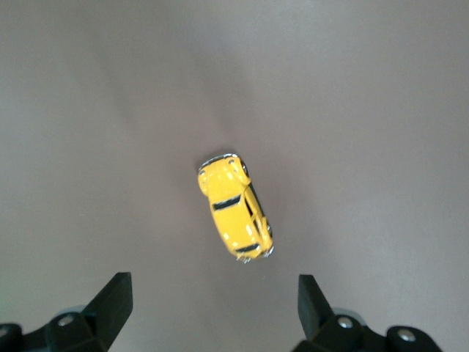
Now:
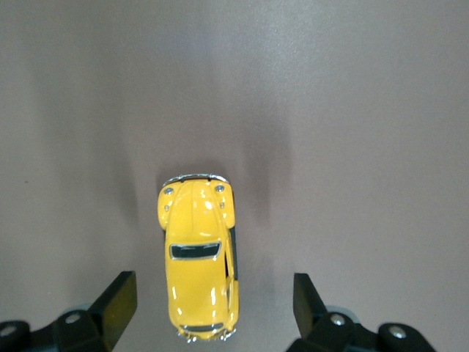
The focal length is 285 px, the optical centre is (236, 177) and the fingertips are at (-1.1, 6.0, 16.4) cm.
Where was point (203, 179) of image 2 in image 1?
[221, 159]
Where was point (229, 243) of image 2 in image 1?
[249, 193]
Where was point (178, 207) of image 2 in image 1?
[210, 181]
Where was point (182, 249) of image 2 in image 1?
[219, 204]
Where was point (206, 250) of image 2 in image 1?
[233, 201]
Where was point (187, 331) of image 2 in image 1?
[242, 254]
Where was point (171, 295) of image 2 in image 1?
[223, 235]
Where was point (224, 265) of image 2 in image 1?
[247, 207]
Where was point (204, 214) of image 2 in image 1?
[226, 180]
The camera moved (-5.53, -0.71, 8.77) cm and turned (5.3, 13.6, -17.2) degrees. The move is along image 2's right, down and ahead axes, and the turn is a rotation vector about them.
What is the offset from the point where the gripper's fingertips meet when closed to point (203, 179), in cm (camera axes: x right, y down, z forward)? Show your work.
Same point in image 1: (221, 159)
Lens distortion: small
With the camera's turn undone = (221, 159) rotated by (-5.3, -13.6, 17.2) degrees = (154, 171)
Disparity in x = 154 - 203 = -49 px
Pixels from centre = 154 - 236 = -82 px
Depth = (focal length × move right - pixels from centre × move ahead) / disparity = (285 × (-5.53) - (-82) × 8.77) / (-49) = (-1576.05 - (-719.14)) / (-49) = -856.91 / (-49) = 17.5 cm
Right of the camera = (x - centre x) × depth / focal length = (203 - 236) × 17.5 / 285 = -2.0 cm
Down from the camera = (y - centre y) × depth / focal length = (179 - 177) × 17.5 / 285 = 0.1 cm
From the fingertips = (right, down, depth) - fingertips = (-2.0, 0.1, 17.5) - (-1.1, 6.0, 16.4) = (-0.9, -5.9, 1.1) cm
Between the fingers? no
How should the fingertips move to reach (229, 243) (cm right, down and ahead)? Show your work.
Same point in image 1: (249, 193)
Lens distortion: small
With the camera's turn undone = (249, 193) rotated by (-5.3, -13.6, 17.2) degrees = (172, 213)
Disparity in x = 172 - 229 = -57 px
Pixels from centre = 172 - 236 = -64 px
Depth = (focal length × move right - pixels from centre × move ahead) / disparity = (285 × (-5.53) - (-64) × 8.77) / (-57) = (-1576.05 - (-561.28)) / (-57) = -1014.77 / (-57) = 17.8 cm
Right of the camera = (x - centre x) × depth / focal length = (229 - 236) × 17.8 / 285 = -0.4 cm
Down from the camera = (y - centre y) × depth / focal length = (243 - 177) × 17.8 / 285 = 4.1 cm
From the fingertips = (right, down, depth) - fingertips = (-0.4, 4.1, 17.8) - (-1.1, 6.0, 16.4) = (0.7, -1.9, 1.4) cm
Between the fingers? no
